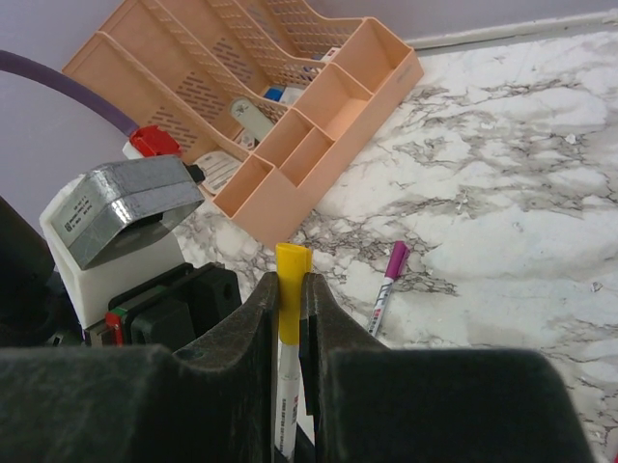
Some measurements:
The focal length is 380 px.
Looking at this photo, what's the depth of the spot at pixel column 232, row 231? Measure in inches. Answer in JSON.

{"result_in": 23.1}

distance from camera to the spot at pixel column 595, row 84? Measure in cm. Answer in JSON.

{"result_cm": 37.2}

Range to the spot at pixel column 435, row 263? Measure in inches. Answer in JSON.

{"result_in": 14.6}

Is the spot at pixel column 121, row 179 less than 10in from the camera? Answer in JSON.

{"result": true}

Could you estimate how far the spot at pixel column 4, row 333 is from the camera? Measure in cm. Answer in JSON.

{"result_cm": 19.3}

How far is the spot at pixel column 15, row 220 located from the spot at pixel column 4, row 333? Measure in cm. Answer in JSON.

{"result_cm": 6.1}

